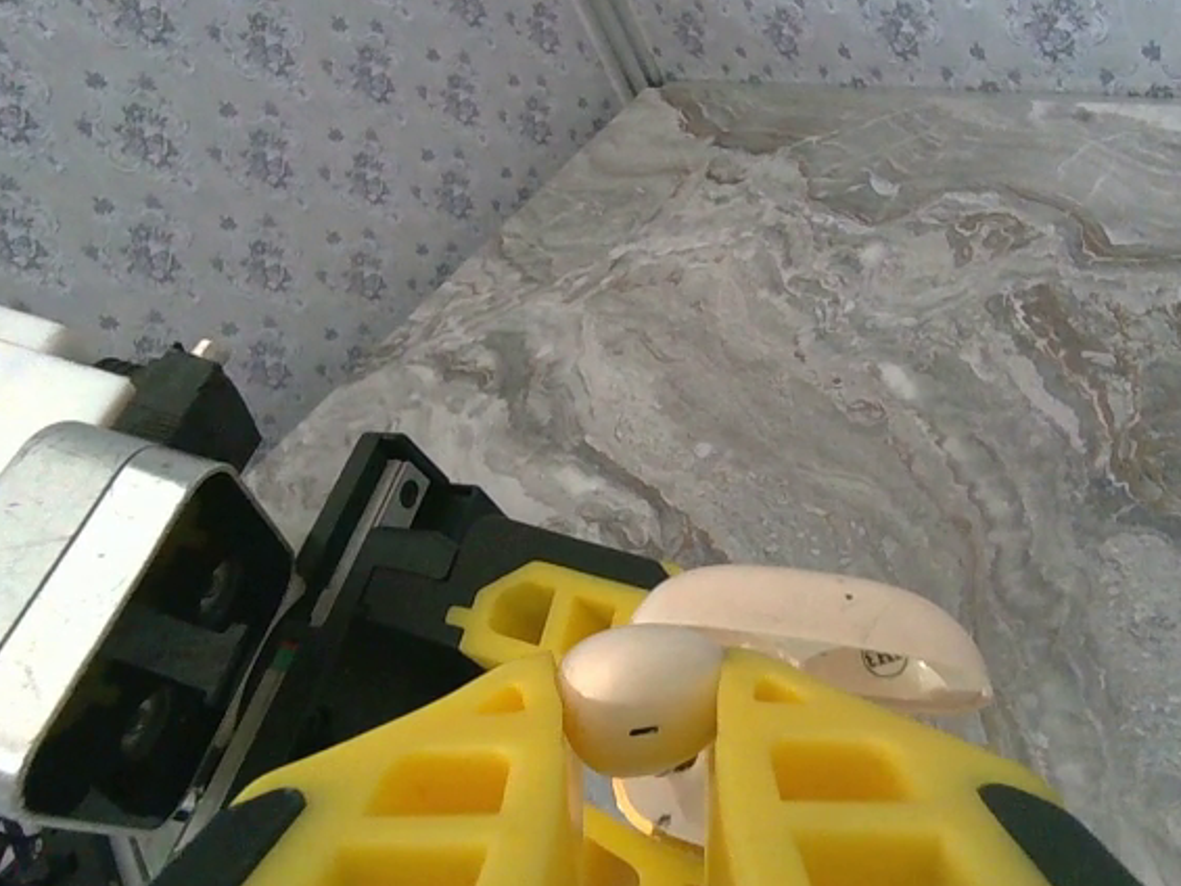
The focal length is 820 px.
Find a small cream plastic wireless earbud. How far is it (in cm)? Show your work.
Position in the image: (640, 682)
Endpoints: (563, 701), (715, 701)
Size in pixels = 715 - 563 = 152 px
True size ≈ 1.5 cm
Distance = focal length · true size / size in pixels = 820 · 1.5 / 152 = 8.1 cm
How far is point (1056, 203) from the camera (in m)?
0.483
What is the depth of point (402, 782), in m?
0.071
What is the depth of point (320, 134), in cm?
68.2
